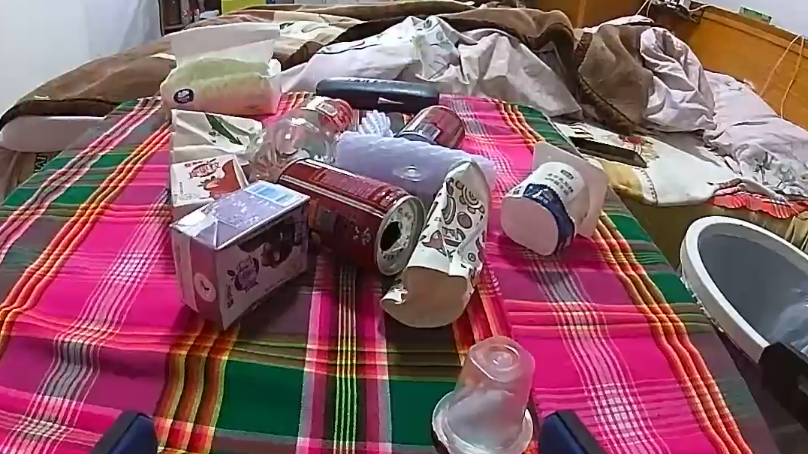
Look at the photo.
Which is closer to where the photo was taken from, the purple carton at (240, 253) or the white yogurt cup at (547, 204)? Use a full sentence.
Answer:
Between the purple carton at (240, 253) and the white yogurt cup at (547, 204), the one closer to the camera is the purple carton.
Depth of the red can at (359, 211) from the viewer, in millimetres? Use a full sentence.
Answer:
The red can at (359, 211) is at a depth of 245 millimetres.
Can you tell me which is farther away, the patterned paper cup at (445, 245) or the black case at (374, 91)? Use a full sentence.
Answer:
Ranking the patterned paper cup at (445, 245) and the black case at (374, 91) by depth, the farther comes out as the black case.
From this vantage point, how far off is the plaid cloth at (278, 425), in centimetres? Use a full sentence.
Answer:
Relative to the camera, the plaid cloth at (278, 425) sits at a depth of 19 centimetres.
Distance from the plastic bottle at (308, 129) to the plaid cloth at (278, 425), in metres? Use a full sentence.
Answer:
Taking depth into account, the plaid cloth at (278, 425) and the plastic bottle at (308, 129) are 0.23 metres apart.
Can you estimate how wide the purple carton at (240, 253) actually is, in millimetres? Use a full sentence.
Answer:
The purple carton at (240, 253) measures 76 millimetres across.
